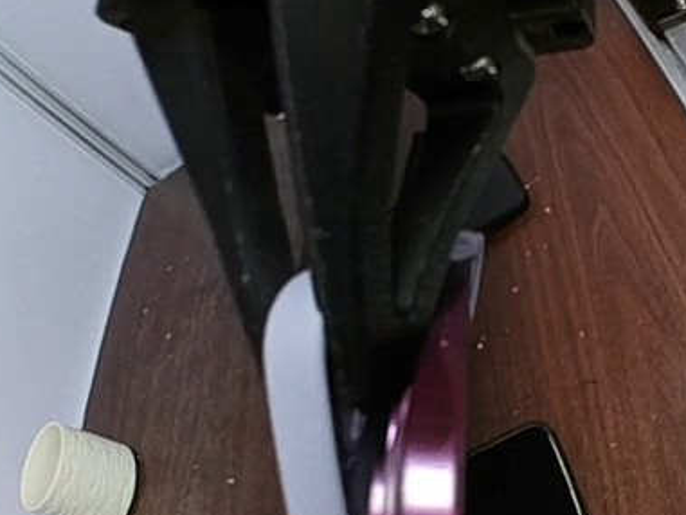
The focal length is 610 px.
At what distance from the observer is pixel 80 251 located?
0.819m

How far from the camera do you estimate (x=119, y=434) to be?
602mm

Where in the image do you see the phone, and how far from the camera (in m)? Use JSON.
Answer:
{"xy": [433, 465], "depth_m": 0.064}

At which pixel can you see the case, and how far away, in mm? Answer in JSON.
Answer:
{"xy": [306, 465], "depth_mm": 96}

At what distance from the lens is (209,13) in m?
0.095

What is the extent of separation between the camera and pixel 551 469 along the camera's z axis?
293mm

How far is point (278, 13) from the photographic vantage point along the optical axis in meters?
0.083

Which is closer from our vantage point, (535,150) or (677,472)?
(677,472)

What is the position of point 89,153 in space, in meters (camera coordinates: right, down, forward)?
(-0.405, -0.167, 0.904)

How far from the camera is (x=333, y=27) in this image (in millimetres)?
80

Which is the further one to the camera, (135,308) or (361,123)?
(135,308)

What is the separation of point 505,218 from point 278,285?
1.117ft

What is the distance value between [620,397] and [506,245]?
143 millimetres

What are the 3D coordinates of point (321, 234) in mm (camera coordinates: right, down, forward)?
(-3, -3, 89)

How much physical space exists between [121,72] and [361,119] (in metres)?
0.862

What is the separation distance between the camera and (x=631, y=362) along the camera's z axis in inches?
12.06

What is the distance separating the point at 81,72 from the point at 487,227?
2.279 ft

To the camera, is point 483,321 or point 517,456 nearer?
point 517,456

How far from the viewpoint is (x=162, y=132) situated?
92.0 cm
